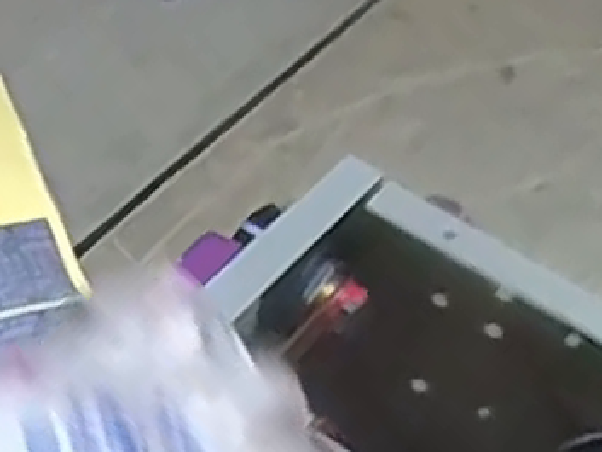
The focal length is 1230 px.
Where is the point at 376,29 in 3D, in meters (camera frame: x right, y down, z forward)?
(0.043, -0.112, 0.702)

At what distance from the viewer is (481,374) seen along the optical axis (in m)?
0.455

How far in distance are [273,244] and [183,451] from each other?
15.5 cm

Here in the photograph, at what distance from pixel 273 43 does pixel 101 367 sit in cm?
45.5

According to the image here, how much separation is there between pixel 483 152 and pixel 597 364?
19.9 centimetres

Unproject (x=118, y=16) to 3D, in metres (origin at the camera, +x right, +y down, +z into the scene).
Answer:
(-0.103, -0.119, 0.686)

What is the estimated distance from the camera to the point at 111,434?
23.1 cm

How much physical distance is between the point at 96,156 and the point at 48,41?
10.1 cm

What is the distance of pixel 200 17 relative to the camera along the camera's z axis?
69.6 centimetres

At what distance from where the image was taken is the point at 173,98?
64.2 cm

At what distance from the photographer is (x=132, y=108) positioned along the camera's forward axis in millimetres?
633

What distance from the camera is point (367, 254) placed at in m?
0.457

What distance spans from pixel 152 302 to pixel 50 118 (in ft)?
1.219

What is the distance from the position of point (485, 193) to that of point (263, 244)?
254mm

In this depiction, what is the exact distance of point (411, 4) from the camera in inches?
28.27

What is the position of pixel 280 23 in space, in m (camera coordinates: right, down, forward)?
(-0.012, -0.116, 0.696)

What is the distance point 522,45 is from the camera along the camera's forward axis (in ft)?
2.289

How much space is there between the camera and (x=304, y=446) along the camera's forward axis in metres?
0.265
